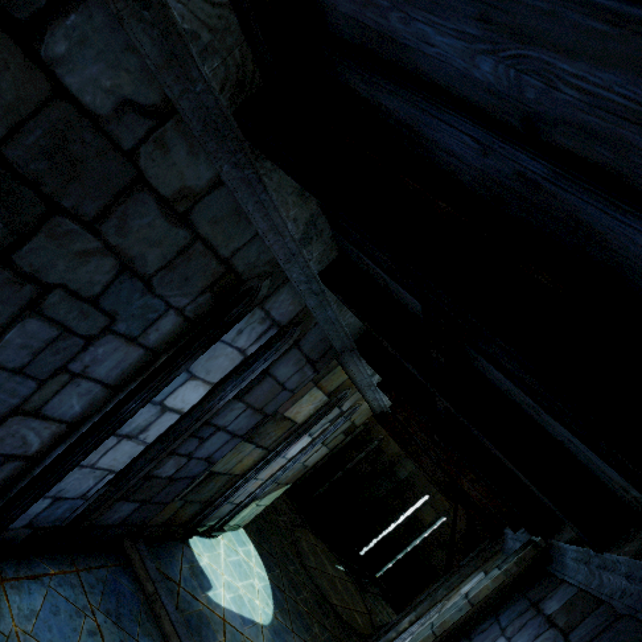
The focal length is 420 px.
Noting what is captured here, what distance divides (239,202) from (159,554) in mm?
5367

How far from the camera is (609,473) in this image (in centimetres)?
246

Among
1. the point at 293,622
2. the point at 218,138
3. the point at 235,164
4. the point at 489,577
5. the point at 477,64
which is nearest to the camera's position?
the point at 477,64

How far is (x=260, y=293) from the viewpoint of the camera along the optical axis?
381 centimetres

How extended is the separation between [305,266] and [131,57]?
81.4 inches

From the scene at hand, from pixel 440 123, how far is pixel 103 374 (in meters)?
2.92

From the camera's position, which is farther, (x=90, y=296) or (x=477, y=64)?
(x=90, y=296)

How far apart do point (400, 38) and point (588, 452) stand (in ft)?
7.72

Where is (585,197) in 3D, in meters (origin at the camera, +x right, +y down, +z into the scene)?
(0.71, -0.33, 1.24)

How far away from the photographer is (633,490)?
92.9 inches

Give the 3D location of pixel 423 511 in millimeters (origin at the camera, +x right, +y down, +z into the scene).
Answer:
(3734, 7114, 15306)

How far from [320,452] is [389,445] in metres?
8.31

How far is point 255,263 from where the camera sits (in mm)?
3540

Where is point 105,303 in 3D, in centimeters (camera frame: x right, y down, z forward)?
(-149, -11, 282)

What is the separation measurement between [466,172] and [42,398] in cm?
313

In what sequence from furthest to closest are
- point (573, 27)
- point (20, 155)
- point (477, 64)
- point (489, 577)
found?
point (489, 577)
point (20, 155)
point (477, 64)
point (573, 27)

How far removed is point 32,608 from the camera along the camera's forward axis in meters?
3.59

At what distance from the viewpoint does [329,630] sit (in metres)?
8.56

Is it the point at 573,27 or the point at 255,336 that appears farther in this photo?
the point at 255,336

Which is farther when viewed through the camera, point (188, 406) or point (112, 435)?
point (188, 406)

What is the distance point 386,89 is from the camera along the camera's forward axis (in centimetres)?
164

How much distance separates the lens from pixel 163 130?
7.81ft

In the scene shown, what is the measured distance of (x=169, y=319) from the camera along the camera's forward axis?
10.9 ft
